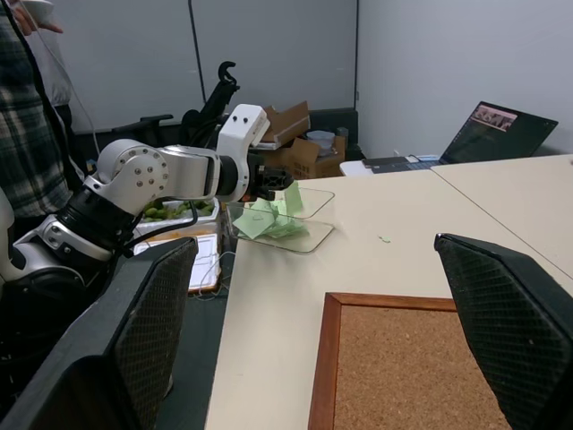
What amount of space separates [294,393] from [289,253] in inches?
8.44

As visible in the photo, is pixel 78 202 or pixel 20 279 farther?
pixel 78 202

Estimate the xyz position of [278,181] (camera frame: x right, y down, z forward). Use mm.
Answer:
(-5, -46, 482)

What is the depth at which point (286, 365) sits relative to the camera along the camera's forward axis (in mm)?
305

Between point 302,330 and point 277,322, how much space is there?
2.9 centimetres

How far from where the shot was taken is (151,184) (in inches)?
12.87

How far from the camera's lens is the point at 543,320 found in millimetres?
62

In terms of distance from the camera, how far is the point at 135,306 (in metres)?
0.065

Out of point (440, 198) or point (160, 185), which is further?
point (440, 198)

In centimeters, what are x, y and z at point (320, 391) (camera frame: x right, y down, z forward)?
(3.0, 13.6, 27.2)

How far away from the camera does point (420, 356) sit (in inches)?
11.57

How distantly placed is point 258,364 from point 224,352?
3.8 cm

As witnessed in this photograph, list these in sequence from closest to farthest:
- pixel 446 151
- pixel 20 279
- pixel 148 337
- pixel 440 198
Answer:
1. pixel 148 337
2. pixel 20 279
3. pixel 440 198
4. pixel 446 151

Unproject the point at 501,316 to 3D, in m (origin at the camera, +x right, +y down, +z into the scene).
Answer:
(0.046, 0.021, 0.073)

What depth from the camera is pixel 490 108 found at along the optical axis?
3.224ft

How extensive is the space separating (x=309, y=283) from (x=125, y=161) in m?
0.235

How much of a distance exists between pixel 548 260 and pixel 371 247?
20.7cm

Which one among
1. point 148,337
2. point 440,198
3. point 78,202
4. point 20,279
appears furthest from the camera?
point 440,198

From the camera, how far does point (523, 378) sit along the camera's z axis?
0.217 feet

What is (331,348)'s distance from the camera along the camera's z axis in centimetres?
30.9

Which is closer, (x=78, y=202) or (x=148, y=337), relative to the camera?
(x=148, y=337)

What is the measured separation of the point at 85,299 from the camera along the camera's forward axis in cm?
31.0

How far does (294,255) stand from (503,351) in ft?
1.303
